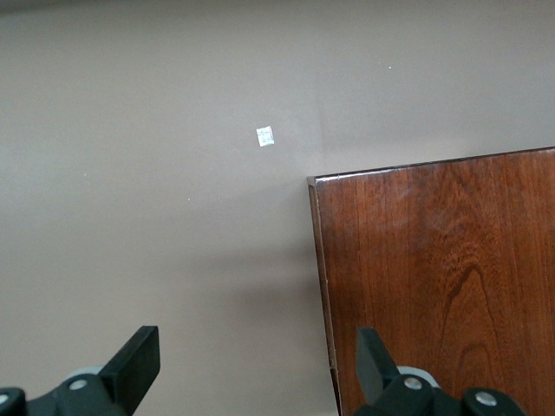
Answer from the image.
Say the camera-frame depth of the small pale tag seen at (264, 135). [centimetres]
Roughly 55 centimetres.
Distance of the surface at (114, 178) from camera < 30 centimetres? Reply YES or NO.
NO.
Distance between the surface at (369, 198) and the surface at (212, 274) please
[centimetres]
Roughly 33 centimetres.
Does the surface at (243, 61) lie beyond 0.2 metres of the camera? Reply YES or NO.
YES.
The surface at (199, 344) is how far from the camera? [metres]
Roughly 0.59 metres.
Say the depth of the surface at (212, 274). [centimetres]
Roughly 58 centimetres.
